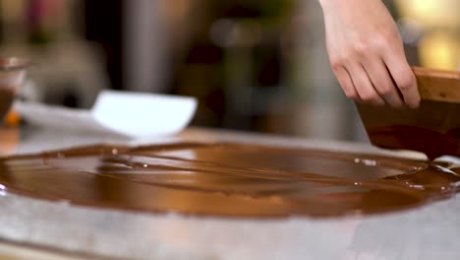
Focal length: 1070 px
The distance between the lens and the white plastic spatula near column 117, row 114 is 1496mm.
